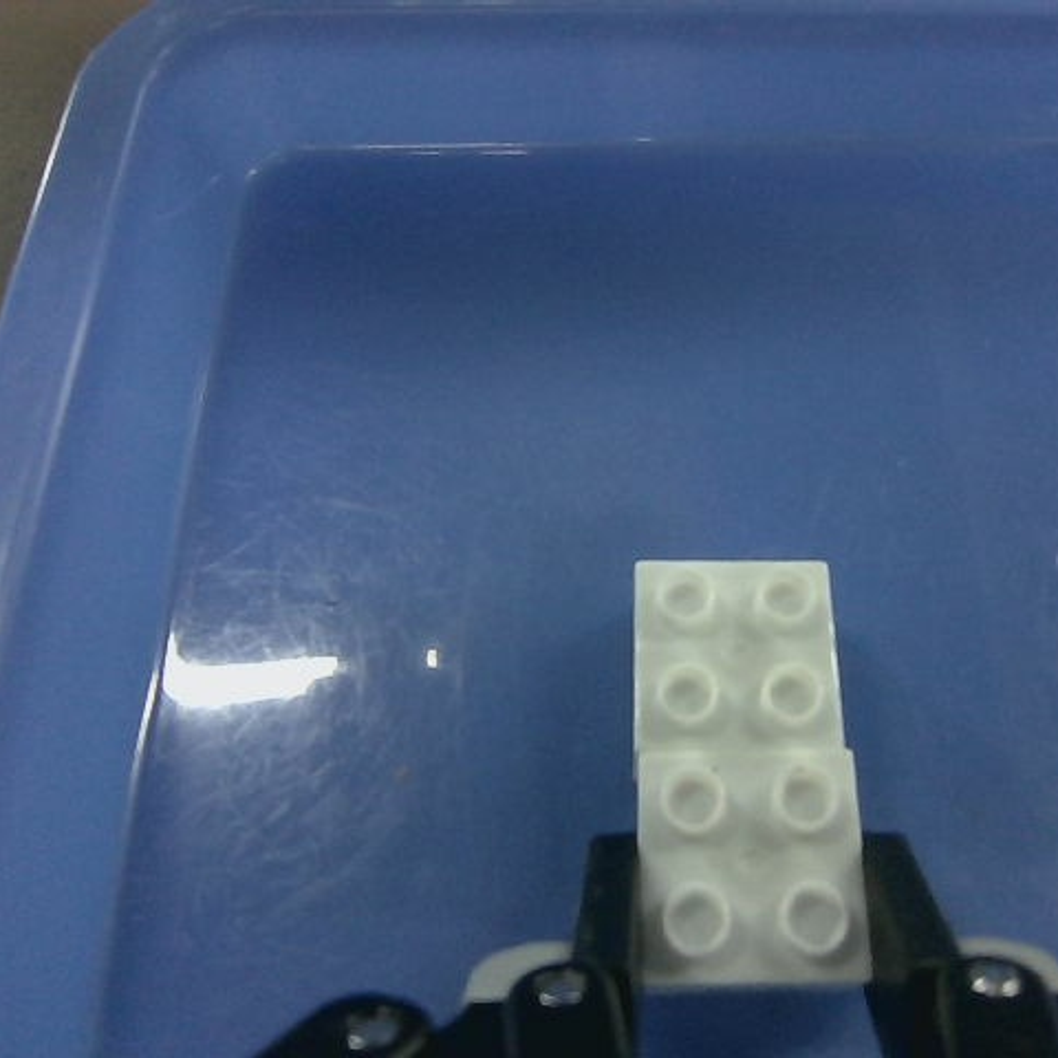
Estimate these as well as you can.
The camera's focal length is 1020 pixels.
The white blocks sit 15 centimeters from the camera.
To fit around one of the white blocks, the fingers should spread 3 centimeters.
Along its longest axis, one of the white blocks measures 6 centimeters.
